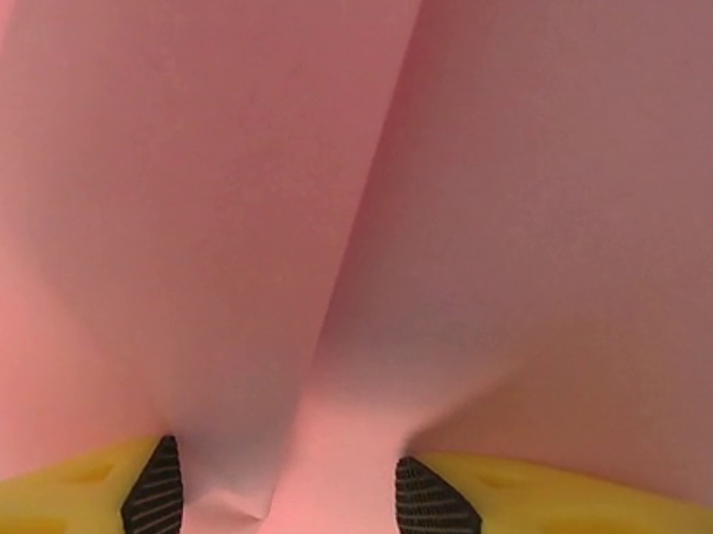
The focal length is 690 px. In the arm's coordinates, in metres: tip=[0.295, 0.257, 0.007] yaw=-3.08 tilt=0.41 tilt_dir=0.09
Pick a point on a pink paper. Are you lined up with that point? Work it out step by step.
Pink paper: at (553, 252)
Going straight down, the gripper lands at: (302, 468)
Gap right in the picture ≈ 0.026 m
Gap up in the picture ≈ 0.039 m
Picture right, in the arm's axes = (cos(yaw), sin(yaw)) = (cos(-3.08), sin(-3.08)) = (-0.998, -0.062)
Picture up, in the arm's axes = (-sin(yaw), cos(yaw)) = (0.062, -0.998)
Move = gap right × picture right + gap up × picture up = 0.026 × (-0.998, -0.062) + 0.039 × (0.062, -0.998) = (-0.024, -0.041) m
Target = tip + move = (0.295, 0.257) + (-0.024, -0.041) = (0.271, 0.216) m
Distance to move = √((-0.024)² + (-0.041)²) = 0.048 m
Lined up (within 0.02 m)? 0.048 ≥ 0.02, so no
